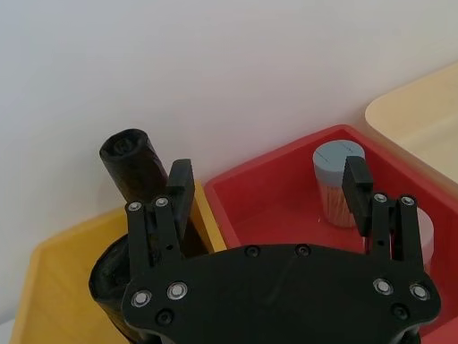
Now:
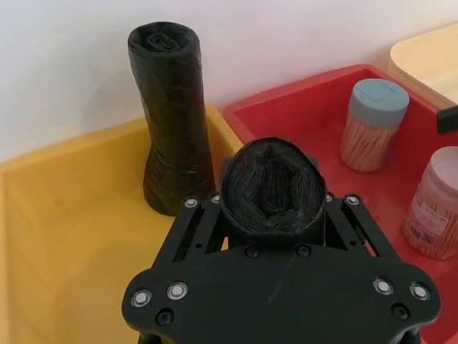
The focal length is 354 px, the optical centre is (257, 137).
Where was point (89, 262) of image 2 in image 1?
[101, 319]
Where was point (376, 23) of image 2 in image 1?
[349, 85]
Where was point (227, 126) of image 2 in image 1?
[205, 199]
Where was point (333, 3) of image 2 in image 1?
[293, 78]
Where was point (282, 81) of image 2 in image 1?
[262, 151]
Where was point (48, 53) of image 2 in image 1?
[62, 161]
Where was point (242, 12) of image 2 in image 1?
[205, 105]
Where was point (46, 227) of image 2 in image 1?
[76, 289]
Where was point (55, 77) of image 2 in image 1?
[69, 177]
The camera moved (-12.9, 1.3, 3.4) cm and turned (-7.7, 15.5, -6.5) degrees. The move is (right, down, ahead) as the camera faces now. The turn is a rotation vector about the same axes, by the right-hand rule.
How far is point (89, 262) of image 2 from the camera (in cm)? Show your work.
Match in image 1: (101, 319)
Lens distortion: small
Without the rotation = (101, 319) rotated by (7.7, -15.5, 6.5) degrees = (-39, 263)
Parallax in x = -39 - 89 = -128 px
Pixels from centre = -39 - 257 = -296 px
Depth = (focal length * move right - pixels from centre * move ahead) / parallax = (354 * (-12.9) - (-296) * 3.4) / (-128) = (-4566.6 - (-1006.4)) / (-128) = -3560.2 / (-128) = 27.8 cm
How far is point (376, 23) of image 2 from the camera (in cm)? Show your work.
Match in image 1: (349, 85)
Lens distortion: small
Without the rotation = (349, 85) rotated by (7.7, -15.5, 6.5) degrees = (260, 43)
Parallax in x = 260 - 376 = -116 px
Pixels from centre = 260 - 257 = 3 px
Depth = (focal length * move right - pixels from centre * move ahead) / parallax = (354 * (-12.9) - 3 * 3.4) / (-116) = (-4566.6 - 10.2) / (-116) = -4576.8 / (-116) = 39.5 cm
